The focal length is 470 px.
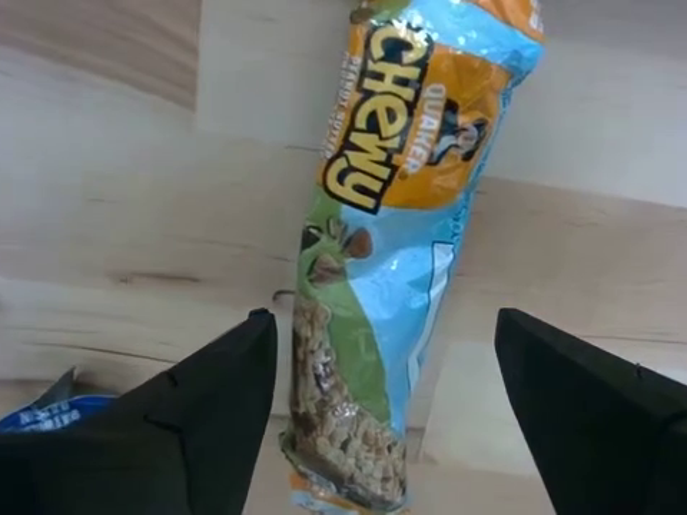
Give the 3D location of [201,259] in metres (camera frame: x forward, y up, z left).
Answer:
(0.117, 0.000, 0.036)

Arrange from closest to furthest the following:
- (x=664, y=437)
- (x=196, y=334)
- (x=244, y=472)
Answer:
(x=664, y=437), (x=244, y=472), (x=196, y=334)

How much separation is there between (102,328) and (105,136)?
51 mm

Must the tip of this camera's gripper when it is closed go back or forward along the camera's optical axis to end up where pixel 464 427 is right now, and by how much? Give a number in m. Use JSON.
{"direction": "forward", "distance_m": 0.024}

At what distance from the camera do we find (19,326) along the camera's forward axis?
0.415ft

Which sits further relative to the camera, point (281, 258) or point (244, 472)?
point (281, 258)

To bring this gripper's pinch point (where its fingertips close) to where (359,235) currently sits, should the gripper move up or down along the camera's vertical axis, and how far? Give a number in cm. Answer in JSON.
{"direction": "up", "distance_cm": 2.2}

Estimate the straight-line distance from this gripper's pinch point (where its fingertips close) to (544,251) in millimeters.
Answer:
42

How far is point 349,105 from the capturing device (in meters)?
0.088

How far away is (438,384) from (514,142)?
0.219 feet

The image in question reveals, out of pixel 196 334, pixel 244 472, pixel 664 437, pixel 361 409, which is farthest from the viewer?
pixel 196 334

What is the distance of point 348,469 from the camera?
0.109 m

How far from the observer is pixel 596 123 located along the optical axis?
0.102 metres

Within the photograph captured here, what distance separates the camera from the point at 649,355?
12.3cm

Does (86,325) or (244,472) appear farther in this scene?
(86,325)

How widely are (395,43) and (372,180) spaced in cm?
2.5

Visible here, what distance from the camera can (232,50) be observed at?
10.0cm

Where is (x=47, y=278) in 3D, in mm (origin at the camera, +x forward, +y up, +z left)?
(121, -5, 76)

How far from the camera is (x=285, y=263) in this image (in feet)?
0.383

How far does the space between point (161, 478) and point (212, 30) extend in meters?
0.086

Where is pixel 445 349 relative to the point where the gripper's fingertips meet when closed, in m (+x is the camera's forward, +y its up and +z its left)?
(0.015, -0.007, -0.014)

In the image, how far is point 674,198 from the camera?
0.107m

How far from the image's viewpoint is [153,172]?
0.110 meters

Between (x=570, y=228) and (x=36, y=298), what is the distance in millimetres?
137

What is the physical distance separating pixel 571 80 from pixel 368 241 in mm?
57

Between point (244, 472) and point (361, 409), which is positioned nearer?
point (244, 472)

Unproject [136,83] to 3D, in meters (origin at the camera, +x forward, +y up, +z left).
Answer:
(0.103, 0.038, 0.046)
